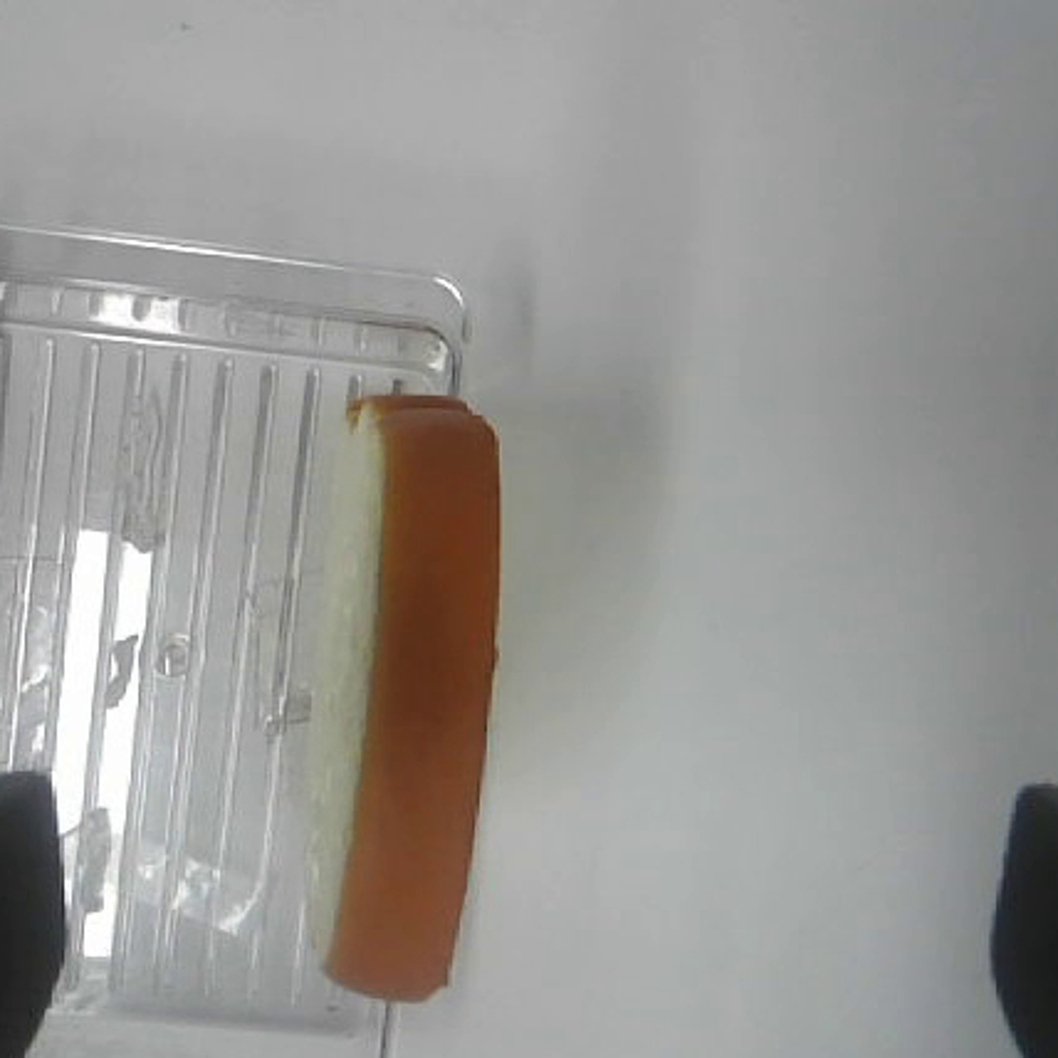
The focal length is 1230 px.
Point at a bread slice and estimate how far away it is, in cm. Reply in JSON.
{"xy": [411, 520], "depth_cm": 18.3}
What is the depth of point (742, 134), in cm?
31.3
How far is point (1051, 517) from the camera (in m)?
0.32
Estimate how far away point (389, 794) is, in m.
0.18
